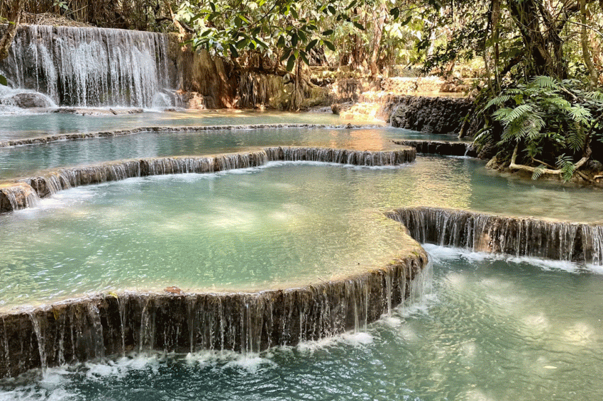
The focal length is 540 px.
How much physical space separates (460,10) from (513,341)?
8.60m

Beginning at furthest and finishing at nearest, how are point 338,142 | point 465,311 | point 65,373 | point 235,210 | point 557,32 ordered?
point 338,142, point 557,32, point 235,210, point 465,311, point 65,373

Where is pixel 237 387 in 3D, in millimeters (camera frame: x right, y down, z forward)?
(-464, 1349, 3901)

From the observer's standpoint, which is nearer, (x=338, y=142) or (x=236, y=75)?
(x=338, y=142)

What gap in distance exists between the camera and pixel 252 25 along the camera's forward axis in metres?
3.39

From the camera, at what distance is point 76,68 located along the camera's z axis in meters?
18.7

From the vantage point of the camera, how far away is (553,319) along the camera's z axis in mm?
4990

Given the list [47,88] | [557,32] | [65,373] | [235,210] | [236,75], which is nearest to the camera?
[65,373]

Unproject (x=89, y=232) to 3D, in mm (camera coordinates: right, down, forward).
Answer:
(-2318, 344, 5853)

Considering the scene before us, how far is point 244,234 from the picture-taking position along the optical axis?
19.1 ft

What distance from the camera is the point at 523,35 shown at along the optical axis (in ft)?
32.0

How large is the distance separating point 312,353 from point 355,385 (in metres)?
0.52

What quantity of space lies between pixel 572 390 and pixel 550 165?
20.3 ft

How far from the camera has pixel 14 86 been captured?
17.8 metres

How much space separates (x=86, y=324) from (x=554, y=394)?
3459 millimetres

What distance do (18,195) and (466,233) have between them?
18.4 feet

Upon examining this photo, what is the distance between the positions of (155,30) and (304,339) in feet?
72.0

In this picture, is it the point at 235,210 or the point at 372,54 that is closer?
the point at 235,210

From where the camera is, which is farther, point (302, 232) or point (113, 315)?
point (302, 232)

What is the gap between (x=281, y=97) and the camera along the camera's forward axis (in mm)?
22737

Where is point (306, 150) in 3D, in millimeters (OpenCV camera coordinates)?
(106, -1019, 10960)

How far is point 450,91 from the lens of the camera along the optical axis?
18761mm

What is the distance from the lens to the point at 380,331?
4742 millimetres
